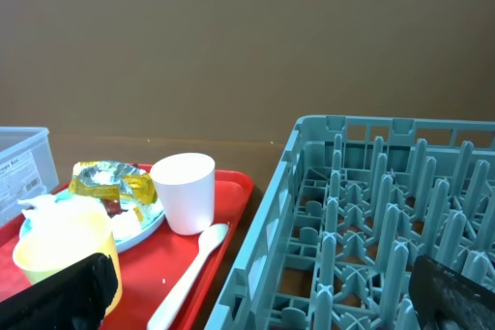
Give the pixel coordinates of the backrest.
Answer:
not visible
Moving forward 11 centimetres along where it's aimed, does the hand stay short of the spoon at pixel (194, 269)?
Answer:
yep
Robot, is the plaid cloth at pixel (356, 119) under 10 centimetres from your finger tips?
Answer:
not found
